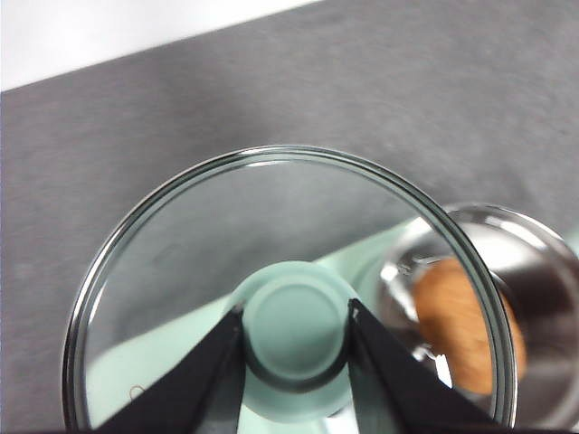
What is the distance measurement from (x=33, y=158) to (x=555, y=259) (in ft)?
1.553

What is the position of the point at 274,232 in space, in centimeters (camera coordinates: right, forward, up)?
(-2.1, 40.3, -1.5)

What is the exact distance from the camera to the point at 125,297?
1.218 feet

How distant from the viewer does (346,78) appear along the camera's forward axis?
483mm

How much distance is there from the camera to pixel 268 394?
0.345 feet

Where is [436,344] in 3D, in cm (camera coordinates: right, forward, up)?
(9.2, 27.2, -8.4)

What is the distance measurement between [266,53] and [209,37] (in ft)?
0.230

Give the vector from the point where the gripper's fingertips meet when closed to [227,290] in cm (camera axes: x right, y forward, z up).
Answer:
(-6.4, 25.6, -3.8)

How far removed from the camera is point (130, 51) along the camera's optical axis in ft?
1.530

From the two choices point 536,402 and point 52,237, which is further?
point 52,237

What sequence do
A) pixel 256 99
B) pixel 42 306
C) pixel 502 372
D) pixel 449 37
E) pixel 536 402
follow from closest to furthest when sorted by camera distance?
pixel 502 372
pixel 536 402
pixel 42 306
pixel 256 99
pixel 449 37

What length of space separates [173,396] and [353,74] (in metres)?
0.465

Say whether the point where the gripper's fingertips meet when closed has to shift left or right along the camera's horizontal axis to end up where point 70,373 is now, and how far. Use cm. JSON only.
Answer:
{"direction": "left", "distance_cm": 8.3}

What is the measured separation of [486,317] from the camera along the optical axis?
15.9 cm

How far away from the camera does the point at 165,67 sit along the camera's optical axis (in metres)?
0.467

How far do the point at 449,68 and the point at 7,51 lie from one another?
481 millimetres

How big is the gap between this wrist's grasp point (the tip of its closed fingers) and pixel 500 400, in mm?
87

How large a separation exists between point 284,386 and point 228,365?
18 mm

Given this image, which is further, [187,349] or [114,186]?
[114,186]

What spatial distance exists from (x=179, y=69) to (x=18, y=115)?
0.569 feet

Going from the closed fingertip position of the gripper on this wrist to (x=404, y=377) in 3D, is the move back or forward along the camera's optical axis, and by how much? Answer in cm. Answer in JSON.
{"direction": "back", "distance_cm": 4.3}

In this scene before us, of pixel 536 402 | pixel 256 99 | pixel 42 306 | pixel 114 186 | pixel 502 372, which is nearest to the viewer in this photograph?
pixel 502 372

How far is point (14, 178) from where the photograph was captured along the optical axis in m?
0.407

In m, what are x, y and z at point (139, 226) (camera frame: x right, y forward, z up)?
(-0.063, 0.166, -0.004)

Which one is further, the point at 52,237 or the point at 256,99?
the point at 256,99

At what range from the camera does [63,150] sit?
16.61 inches

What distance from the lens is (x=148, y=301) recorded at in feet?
1.228
